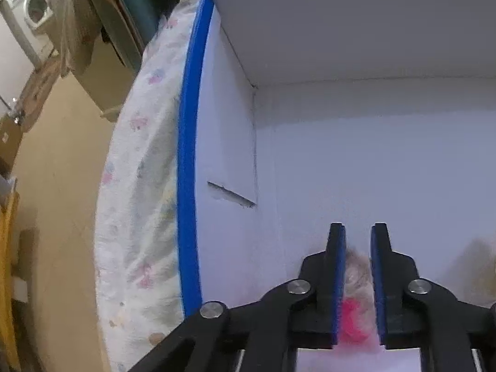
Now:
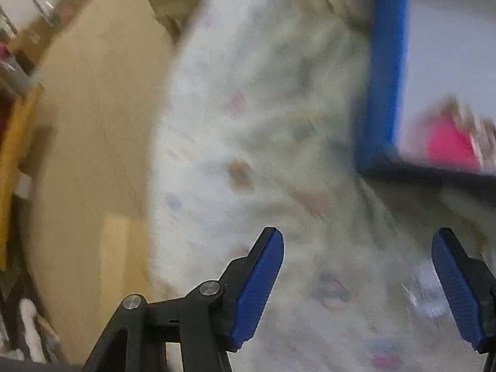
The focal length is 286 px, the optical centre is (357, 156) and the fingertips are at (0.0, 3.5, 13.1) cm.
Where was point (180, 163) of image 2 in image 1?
[117, 333]
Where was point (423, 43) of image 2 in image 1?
[316, 164]
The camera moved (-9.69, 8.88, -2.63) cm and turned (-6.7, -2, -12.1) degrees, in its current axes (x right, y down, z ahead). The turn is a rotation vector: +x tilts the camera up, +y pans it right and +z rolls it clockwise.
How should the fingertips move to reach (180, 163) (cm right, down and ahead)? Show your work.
In image 1: (117, 333)
Lens distortion: too large to triangulate
Estimated depth ≈ 20.2 cm
Right of the camera ≈ -14.5 cm
Down from the camera ≈ 0.6 cm
Offset = (right, down, depth) - fingertips = (-14.5, 0.6, 20.2) - (0.0, 3.5, 13.1) = (-14.5, -2.9, 7.1) cm
Is that point where the fingertips would close? no
